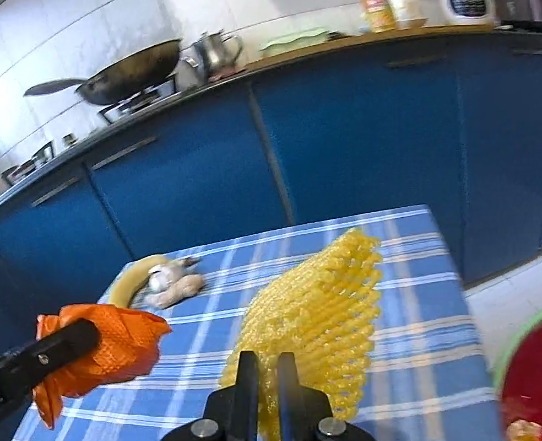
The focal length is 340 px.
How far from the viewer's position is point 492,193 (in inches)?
31.74

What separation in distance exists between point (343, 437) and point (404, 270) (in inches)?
12.93

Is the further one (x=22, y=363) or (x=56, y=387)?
(x=56, y=387)

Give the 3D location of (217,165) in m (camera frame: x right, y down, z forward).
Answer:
(-0.112, -0.117, 0.700)

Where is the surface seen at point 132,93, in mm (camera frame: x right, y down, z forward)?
(-367, -355, 818)

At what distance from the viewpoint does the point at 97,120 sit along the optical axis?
42.48 inches

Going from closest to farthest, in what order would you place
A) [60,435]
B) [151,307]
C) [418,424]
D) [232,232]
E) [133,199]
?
1. [418,424]
2. [60,435]
3. [151,307]
4. [133,199]
5. [232,232]

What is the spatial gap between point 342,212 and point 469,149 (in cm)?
37.9

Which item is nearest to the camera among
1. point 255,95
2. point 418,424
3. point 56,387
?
point 56,387

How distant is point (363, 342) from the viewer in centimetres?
14.4

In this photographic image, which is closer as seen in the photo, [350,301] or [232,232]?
[350,301]

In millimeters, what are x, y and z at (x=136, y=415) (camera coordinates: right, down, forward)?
(-142, 199, 290)

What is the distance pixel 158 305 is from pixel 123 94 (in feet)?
2.050

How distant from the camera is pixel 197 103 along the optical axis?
2.104 feet

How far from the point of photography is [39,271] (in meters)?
0.735

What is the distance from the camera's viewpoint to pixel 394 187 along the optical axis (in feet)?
2.512

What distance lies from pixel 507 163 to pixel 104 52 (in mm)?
1312

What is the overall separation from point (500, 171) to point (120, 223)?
990 millimetres

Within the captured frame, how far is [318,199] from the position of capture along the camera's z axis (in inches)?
29.80

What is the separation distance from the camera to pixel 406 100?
0.678 meters

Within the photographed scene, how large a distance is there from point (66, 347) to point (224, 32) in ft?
3.685

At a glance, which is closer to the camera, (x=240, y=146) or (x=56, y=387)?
(x=56, y=387)

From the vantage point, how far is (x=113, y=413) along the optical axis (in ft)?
0.981
